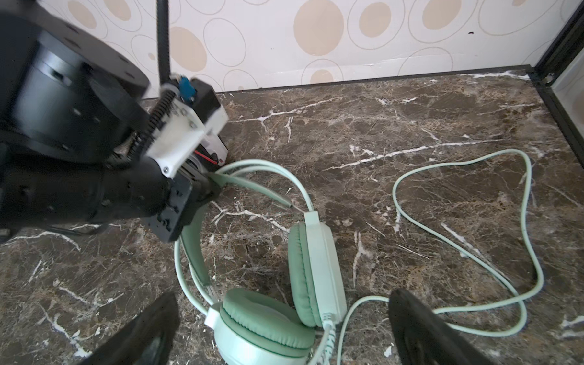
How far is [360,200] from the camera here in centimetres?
34.4

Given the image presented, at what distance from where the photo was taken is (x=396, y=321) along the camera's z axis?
92 millimetres

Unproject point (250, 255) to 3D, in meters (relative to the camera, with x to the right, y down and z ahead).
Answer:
(-0.064, 0.105, 0.336)

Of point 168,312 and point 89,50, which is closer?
point 168,312

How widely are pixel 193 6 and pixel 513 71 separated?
2.110ft

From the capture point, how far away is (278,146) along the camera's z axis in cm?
43.7

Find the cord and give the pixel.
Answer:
(513,151)

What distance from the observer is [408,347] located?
0.09m

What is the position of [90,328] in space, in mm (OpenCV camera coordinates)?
(-311, 210, 330)

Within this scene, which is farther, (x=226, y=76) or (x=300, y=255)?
(x=226, y=76)

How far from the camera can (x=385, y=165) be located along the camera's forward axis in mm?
366

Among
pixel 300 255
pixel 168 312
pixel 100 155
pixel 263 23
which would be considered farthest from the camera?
pixel 263 23

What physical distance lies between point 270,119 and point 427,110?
30.6 centimetres

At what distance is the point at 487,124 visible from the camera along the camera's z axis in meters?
0.37

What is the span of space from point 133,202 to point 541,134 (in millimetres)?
542

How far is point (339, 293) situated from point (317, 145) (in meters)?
0.27

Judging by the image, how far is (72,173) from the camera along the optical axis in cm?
14.6

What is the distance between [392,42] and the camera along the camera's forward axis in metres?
0.45
